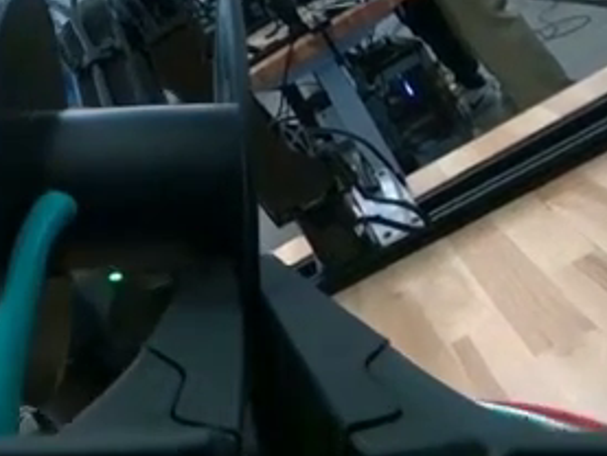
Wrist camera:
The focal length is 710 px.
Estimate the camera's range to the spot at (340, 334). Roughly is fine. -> 8 cm.
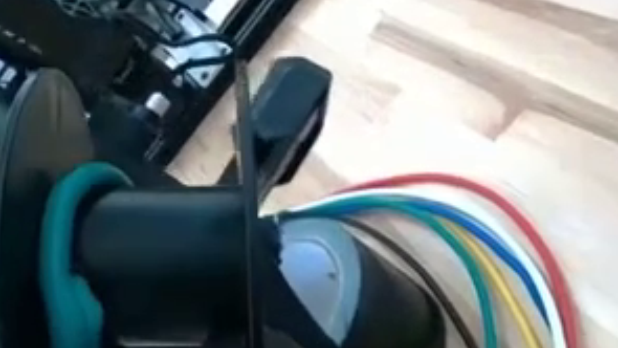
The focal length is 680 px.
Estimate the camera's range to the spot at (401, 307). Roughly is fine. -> 35 cm.
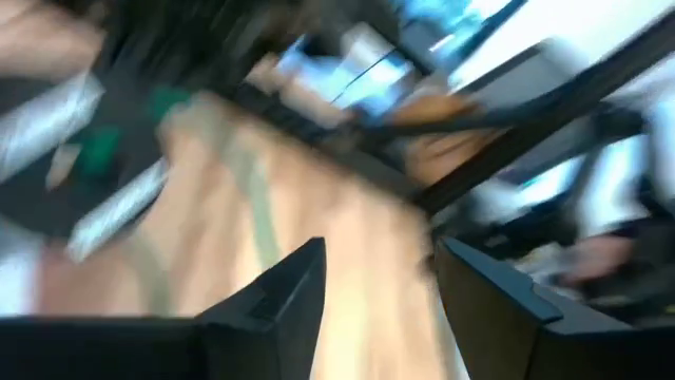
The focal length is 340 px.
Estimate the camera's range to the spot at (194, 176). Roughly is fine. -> 34 cm.
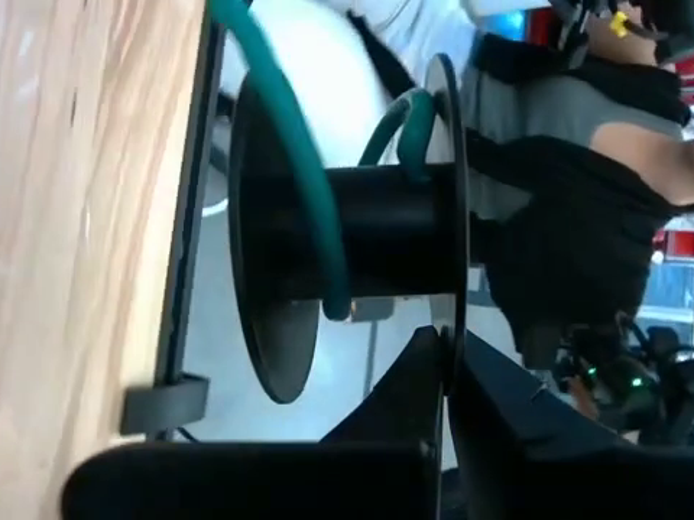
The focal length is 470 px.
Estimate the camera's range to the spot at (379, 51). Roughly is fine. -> 67 cm.
